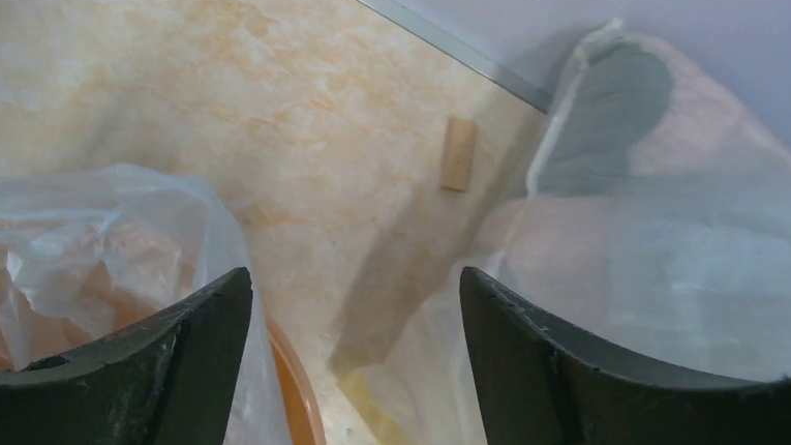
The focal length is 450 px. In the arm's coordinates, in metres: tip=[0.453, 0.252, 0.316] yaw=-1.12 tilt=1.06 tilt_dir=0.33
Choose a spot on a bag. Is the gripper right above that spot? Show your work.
Bag: pixel (83, 239)
Spot straight below the gripper: (290, 284)
Gap right in the picture ~ -0.097 m
Gap up in the picture ~ 0.013 m
Picture right, in the arm's axes = (cos(yaw), sin(yaw)) = (cos(-1.12), sin(-1.12)) = (0.436, -0.900)
Picture up, in the arm's axes = (-sin(yaw), cos(yaw)) = (0.900, 0.436)
Move = gap right * picture right + gap up * picture up = -0.097 * (0.436, -0.900) + 0.013 * (0.900, 0.436) = (-0.031, 0.093) m
Target = tip + move = (0.453, 0.252) + (-0.031, 0.093) = (0.422, 0.345) m
Distance to move = sqrt((-0.031)**2 + 0.093**2) = 0.098 m
Lined up (within 0.02 m)? 0.098 >= 0.02, so no
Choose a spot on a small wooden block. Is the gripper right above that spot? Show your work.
Small wooden block: pixel (458, 153)
Spot straight below the gripper: (290, 284)
Gap right in the picture ~ 0.170 m
Gap up in the picture ~ 0.139 m
Picture right, in the arm's axes = (cos(yaw), sin(yaw)) = (cos(-1.12), sin(-1.12)) = (0.436, -0.900)
Picture up, in the arm's axes = (-sin(yaw), cos(yaw)) = (0.900, 0.436)
Move = gap right * picture right + gap up * picture up = 0.170 * (0.436, -0.900) + 0.139 * (0.900, 0.436) = (0.199, -0.092) m
Target = tip + move = (0.453, 0.252) + (0.199, -0.092) = (0.652, 0.160) m
Distance to move = sqrt(0.199**2 + (-0.092)**2) = 0.219 m
Lined up (within 0.02 m)? 0.219 >= 0.02, so no
